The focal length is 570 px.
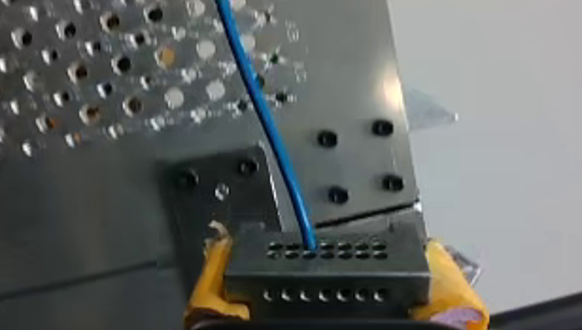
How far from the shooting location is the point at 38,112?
0.274 m

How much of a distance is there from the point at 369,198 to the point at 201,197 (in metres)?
0.086

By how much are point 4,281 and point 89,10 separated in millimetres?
137

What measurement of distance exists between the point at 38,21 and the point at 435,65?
19.6 cm

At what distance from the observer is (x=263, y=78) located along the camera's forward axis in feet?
0.925

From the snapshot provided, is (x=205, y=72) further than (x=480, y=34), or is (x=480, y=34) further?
(x=480, y=34)

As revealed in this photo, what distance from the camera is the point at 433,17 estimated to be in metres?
0.301

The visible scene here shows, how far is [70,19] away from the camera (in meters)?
0.270

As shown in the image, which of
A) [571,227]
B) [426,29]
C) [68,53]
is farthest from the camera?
[571,227]

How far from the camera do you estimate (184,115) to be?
0.280 m

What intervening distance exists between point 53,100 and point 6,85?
0.83 inches

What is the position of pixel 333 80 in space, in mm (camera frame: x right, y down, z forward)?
(21, -42, 285)

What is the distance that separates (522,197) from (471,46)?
0.092 metres

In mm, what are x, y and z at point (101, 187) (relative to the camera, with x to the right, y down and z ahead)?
(-92, 11, 281)

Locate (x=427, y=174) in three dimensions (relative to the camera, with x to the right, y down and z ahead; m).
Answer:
(0.077, 0.005, 0.315)

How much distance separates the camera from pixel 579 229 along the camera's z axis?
336 millimetres

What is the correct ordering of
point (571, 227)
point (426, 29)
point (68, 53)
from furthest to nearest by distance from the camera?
point (571, 227) → point (426, 29) → point (68, 53)

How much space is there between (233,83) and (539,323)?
239 mm

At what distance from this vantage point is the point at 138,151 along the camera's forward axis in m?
0.280

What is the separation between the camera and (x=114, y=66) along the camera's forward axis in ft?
0.900

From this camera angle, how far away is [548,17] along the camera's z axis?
307 mm

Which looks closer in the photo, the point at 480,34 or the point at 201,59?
the point at 201,59

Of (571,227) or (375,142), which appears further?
(571,227)
